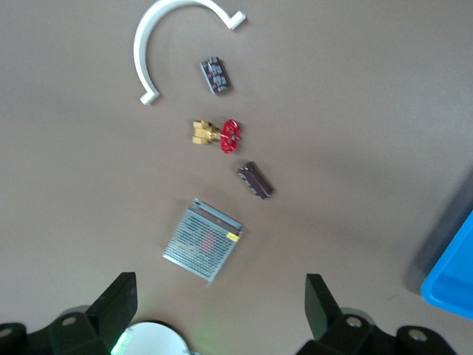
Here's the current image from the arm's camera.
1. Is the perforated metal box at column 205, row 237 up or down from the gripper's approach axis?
Down.
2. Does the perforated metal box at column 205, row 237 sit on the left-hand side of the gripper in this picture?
Yes.
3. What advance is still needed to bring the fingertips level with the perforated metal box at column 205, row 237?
32.5cm.
